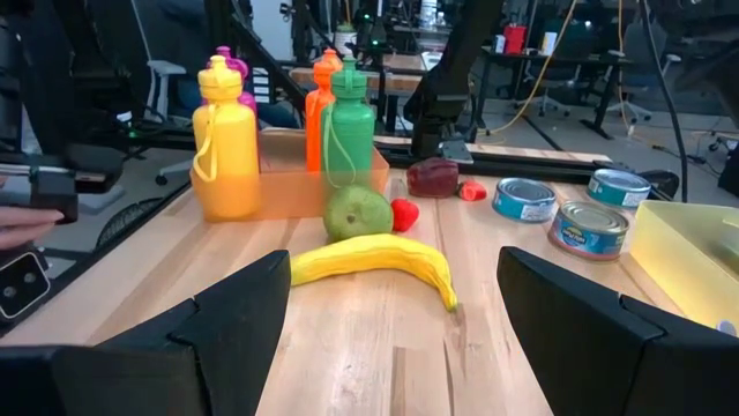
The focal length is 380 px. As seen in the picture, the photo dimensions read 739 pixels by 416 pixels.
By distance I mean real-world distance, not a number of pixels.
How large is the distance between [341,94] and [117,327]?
1.125 ft

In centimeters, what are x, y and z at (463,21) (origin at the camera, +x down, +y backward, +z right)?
(-25.6, -52.5, 13.4)

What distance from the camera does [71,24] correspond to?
0.599 meters

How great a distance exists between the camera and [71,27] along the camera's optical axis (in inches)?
23.65

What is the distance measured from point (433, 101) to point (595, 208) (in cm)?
28.3

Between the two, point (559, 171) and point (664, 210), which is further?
point (559, 171)

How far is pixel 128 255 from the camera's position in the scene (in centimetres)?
40.8

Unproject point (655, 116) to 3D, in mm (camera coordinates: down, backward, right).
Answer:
(-1026, -4339, 3355)

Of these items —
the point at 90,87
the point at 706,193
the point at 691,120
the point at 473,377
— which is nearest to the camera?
the point at 473,377

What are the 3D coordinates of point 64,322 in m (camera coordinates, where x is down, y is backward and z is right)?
(0.102, -0.320, -0.262)

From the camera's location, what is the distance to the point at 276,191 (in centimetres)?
47.7

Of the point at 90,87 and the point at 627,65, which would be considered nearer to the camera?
the point at 90,87

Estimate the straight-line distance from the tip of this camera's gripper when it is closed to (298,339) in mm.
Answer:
243

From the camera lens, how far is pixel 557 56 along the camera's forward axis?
3652mm

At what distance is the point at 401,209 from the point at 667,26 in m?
0.308

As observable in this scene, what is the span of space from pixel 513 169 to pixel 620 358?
0.650 m

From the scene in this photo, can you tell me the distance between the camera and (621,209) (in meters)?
0.574

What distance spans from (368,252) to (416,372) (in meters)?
0.133

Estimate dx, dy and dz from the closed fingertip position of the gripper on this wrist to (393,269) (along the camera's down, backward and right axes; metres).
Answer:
(0.054, -0.305, 0.017)

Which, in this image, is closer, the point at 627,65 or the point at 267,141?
the point at 267,141

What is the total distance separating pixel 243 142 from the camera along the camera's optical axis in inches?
17.57

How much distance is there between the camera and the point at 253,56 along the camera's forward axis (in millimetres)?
630

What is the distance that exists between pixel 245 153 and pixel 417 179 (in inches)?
9.86

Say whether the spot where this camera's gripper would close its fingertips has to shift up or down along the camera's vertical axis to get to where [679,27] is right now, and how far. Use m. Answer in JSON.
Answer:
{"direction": "up", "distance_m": 0.152}

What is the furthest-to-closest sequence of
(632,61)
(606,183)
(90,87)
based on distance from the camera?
(632,61), (90,87), (606,183)

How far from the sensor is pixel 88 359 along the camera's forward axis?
0.040 m

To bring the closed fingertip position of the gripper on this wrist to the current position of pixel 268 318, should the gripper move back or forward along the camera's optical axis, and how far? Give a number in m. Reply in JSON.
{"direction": "back", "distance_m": 0.020}
